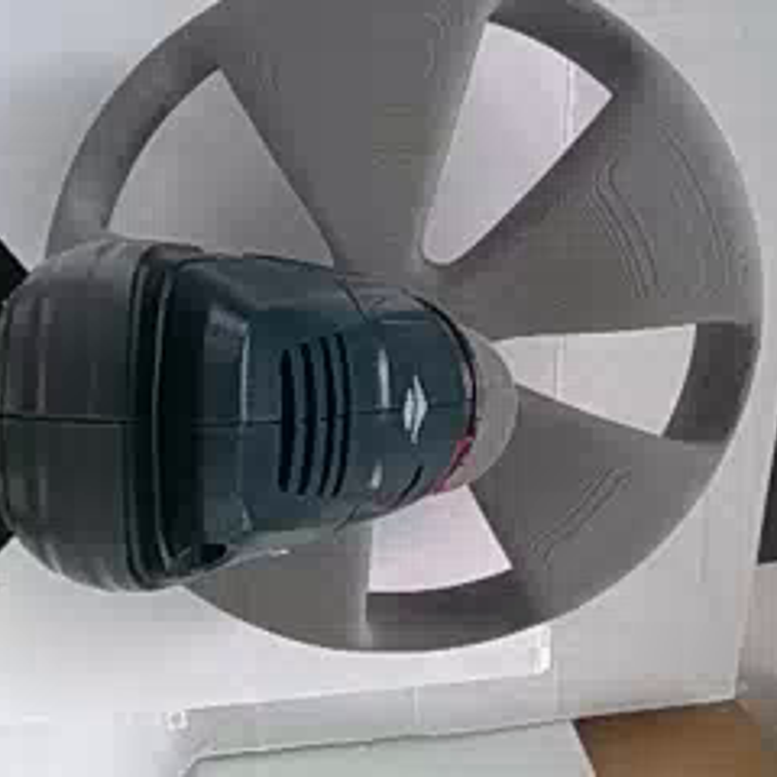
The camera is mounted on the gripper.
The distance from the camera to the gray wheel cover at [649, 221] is 249 mm.
